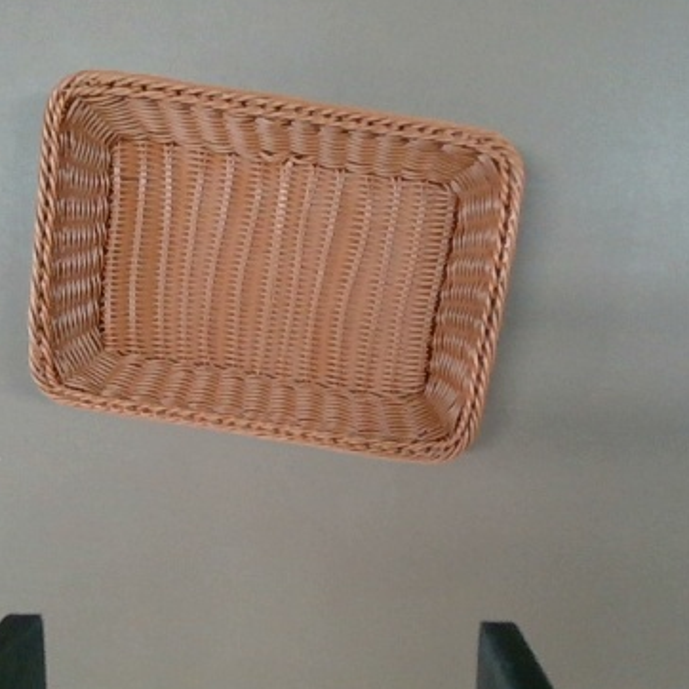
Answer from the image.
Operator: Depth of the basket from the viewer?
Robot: Approx. 60 centimeters
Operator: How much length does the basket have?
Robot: Approx. 34 centimeters
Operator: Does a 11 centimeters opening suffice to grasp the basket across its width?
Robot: No
